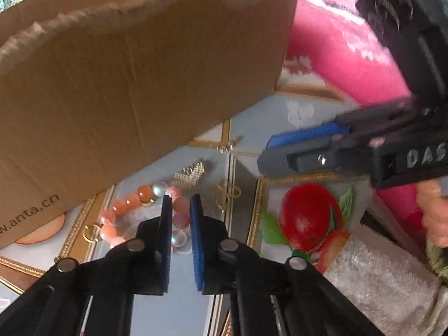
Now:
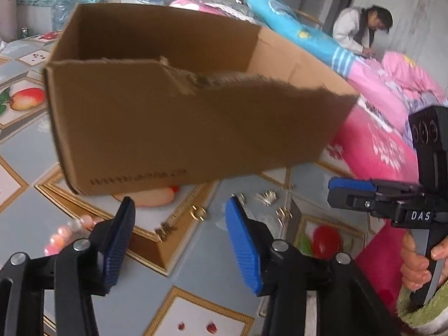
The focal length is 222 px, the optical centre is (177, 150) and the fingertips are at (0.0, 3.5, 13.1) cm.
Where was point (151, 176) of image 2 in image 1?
[25, 215]
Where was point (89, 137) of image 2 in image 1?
out of view
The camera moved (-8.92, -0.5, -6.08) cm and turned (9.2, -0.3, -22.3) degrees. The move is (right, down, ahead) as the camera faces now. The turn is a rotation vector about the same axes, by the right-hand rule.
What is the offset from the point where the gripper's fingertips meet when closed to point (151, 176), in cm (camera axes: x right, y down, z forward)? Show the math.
In image 1: (25, 215)
Lens distortion: too large to triangulate
Depth ≈ 16.9 cm
Right of the camera = (x - centre x) * depth / focal length = (151 - 177) * 16.9 / 222 = -2.0 cm
Down from the camera = (y - centre y) * depth / focal length = (176 - 150) * 16.9 / 222 = 2.0 cm
From the fingertips = (right, down, depth) - fingertips = (-2.0, 2.0, 16.9) - (0.0, 3.5, 13.1) = (-2.0, -1.5, 3.8) cm
Between the fingers? no
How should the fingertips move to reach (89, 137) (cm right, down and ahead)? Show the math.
In image 1: out of view, so can't triangulate
Depth ≈ 12.2 cm
Right of the camera ≈ -5.1 cm
Down from the camera ≈ -0.8 cm
From the fingertips = (right, down, depth) - fingertips = (-5.1, -0.8, 12.2) - (0.0, 3.5, 13.1) = (-5.1, -4.3, -0.9) cm
Between the fingers? no
